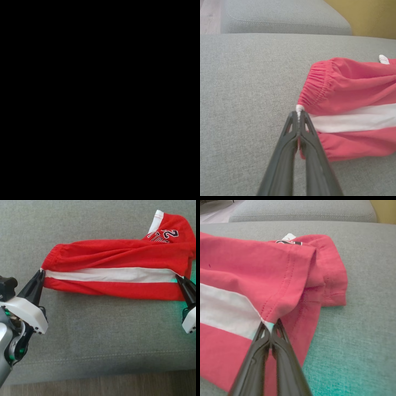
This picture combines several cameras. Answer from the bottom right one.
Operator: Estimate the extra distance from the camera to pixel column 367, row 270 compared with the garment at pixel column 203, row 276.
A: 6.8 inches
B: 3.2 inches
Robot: B
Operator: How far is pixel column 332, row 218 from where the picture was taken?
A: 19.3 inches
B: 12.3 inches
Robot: A
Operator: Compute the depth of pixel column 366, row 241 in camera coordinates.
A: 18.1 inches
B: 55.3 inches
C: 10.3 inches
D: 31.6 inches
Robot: C
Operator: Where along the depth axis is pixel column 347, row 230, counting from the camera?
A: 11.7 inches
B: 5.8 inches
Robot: A
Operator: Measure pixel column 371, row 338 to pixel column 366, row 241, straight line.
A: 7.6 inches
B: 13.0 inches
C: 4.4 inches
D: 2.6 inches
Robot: A
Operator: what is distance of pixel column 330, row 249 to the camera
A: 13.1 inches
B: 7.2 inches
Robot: B
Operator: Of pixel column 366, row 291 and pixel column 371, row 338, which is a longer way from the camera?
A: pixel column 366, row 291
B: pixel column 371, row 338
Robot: A
